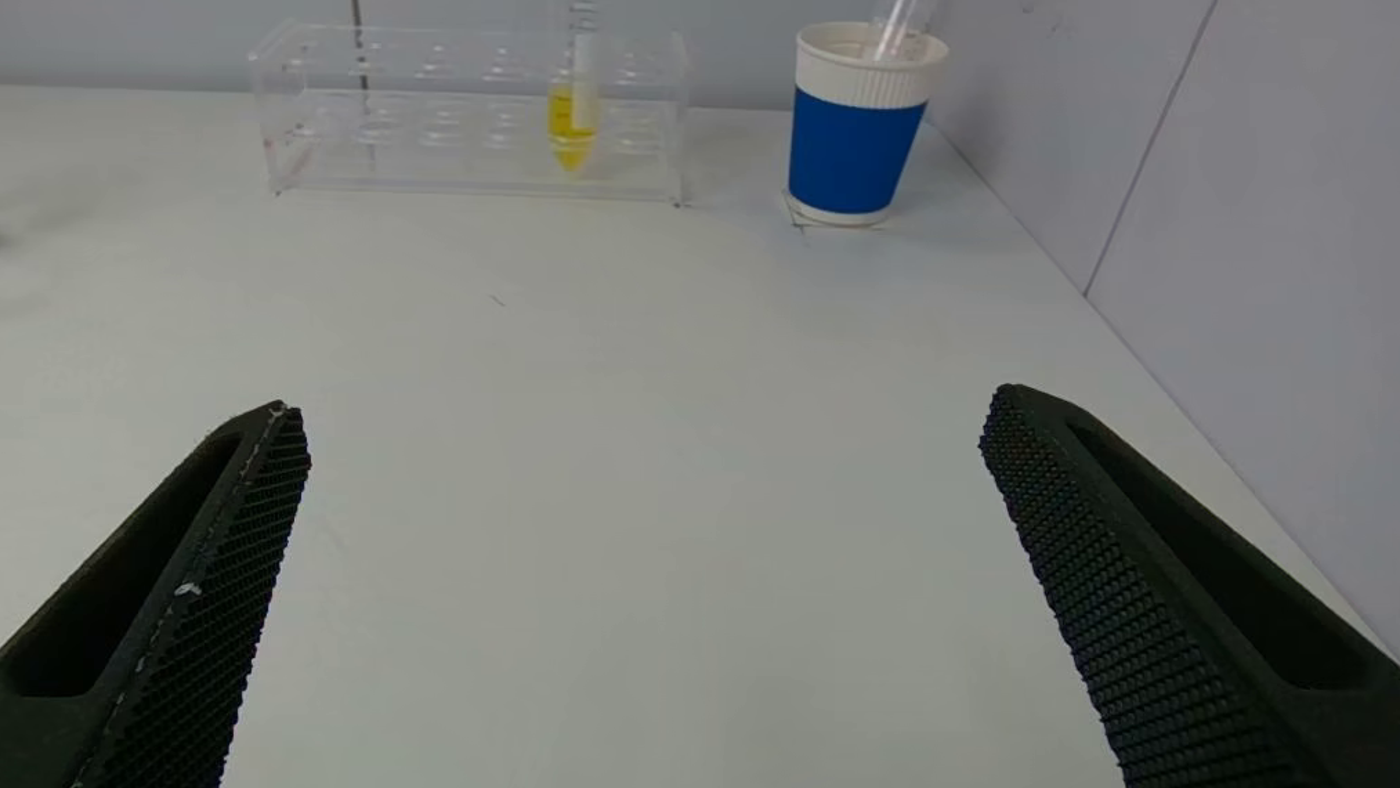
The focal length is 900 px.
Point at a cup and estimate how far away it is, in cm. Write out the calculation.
Pixel: (861, 93)
Edge pixels: (860, 225), (874, 23)
Span in the image = √((874 - 860)² + (225 - 23)²) = 202 px
Physical span ≈ 11.0 cm
Distance = focal length × physical span / span in the image = 900 × 11.0 / 202 = 49.0 cm
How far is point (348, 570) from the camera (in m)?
0.291
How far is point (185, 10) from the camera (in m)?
0.628
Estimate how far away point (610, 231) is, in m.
0.489
